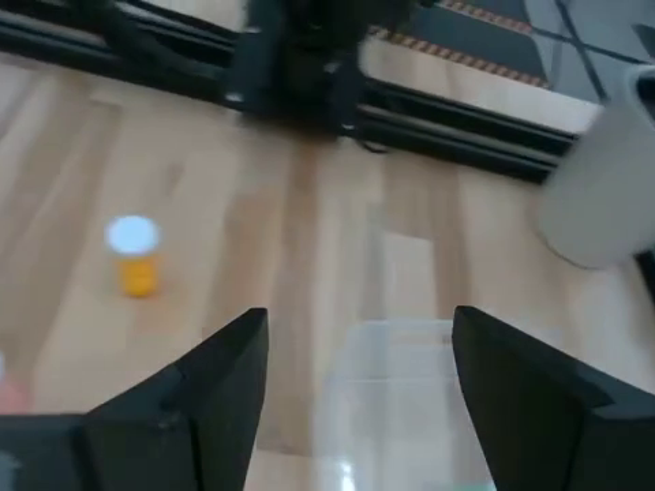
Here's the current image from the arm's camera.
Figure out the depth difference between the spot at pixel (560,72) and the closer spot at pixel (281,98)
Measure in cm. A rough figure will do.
by 225 cm
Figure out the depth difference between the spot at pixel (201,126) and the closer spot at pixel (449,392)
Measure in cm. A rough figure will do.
by 7 cm
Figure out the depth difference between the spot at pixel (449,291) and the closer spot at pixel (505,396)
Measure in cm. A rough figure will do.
by 29 cm
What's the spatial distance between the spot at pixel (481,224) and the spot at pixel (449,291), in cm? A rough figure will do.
Straight line: 9 cm.
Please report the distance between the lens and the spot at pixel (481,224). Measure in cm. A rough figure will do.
The camera is 42 cm from the spot at pixel (481,224).
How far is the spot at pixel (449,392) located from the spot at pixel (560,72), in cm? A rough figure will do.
I'd say 287 cm.
